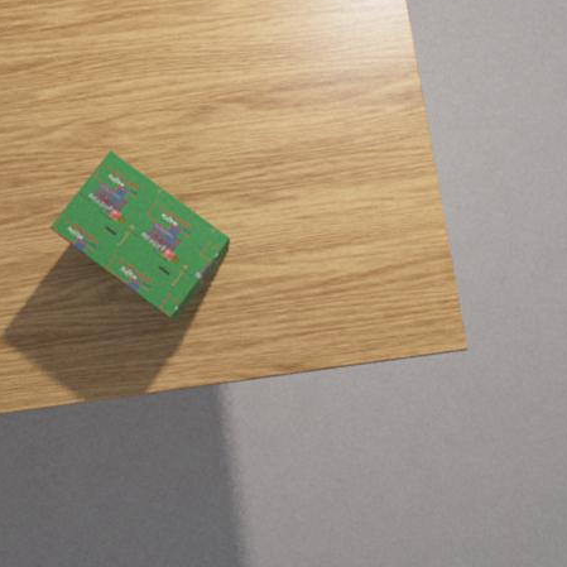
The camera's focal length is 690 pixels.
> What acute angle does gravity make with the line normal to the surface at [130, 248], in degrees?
approx. 0°
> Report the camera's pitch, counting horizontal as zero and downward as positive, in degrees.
approx. 82°
